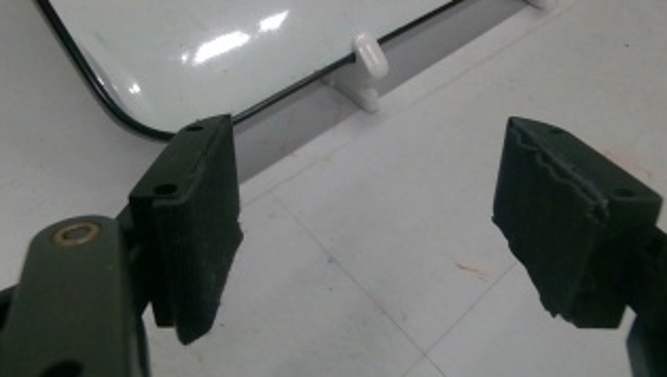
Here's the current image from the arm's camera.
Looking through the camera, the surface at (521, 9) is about 31.3 cm away.
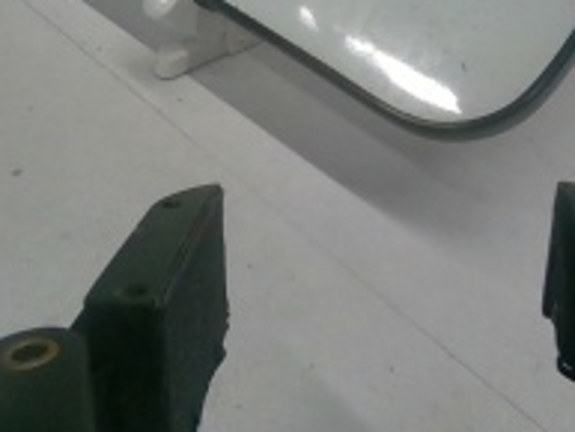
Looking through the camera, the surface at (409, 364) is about 16.0 cm away.
